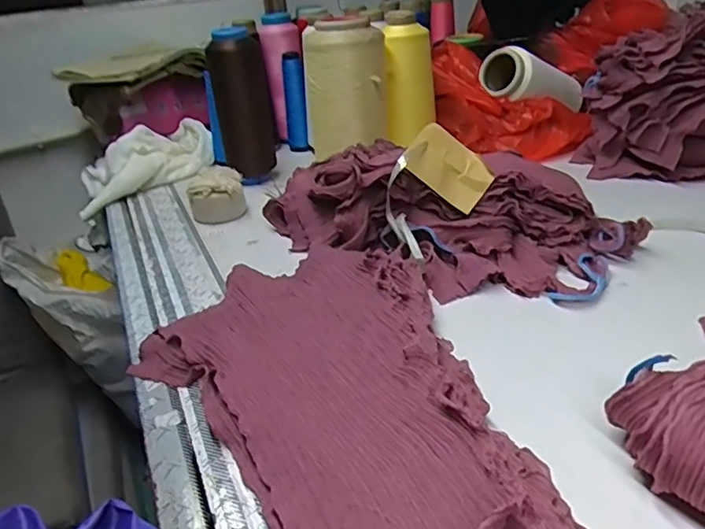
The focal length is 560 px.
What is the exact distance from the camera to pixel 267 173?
36.52 inches

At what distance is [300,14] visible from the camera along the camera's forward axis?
3.596 feet

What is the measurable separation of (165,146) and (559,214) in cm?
70.7

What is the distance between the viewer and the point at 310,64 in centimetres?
79.1

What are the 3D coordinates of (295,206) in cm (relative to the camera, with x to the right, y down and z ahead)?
(-7.1, -7.2, 70.1)

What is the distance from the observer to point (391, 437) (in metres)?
0.37

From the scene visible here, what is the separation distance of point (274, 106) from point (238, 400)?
0.80 metres

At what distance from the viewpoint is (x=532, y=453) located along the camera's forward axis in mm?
370

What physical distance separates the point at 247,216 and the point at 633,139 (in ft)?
1.79

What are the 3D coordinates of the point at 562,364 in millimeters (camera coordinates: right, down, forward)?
(174, 82, 466)

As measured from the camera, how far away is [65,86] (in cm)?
113.4

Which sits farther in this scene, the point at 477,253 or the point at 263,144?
the point at 263,144

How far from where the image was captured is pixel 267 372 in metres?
0.44

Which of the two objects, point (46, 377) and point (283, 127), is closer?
point (283, 127)

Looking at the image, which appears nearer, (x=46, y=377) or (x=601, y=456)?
(x=601, y=456)

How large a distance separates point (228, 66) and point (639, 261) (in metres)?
0.63

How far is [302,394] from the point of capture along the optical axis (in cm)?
41.4

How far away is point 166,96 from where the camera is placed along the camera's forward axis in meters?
1.11

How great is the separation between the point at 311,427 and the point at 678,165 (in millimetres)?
662

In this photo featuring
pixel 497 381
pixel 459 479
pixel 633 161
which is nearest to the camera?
pixel 459 479

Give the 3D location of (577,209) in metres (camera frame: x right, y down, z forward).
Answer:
(0.242, -0.060, 0.607)

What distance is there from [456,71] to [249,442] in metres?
0.76

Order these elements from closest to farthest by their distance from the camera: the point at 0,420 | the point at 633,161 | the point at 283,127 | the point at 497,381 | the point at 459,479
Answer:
the point at 459,479 < the point at 497,381 < the point at 633,161 < the point at 283,127 < the point at 0,420
